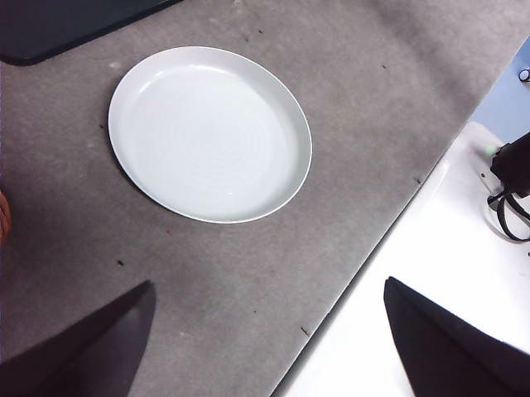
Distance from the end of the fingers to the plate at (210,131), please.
My estimate: 0.260 m.
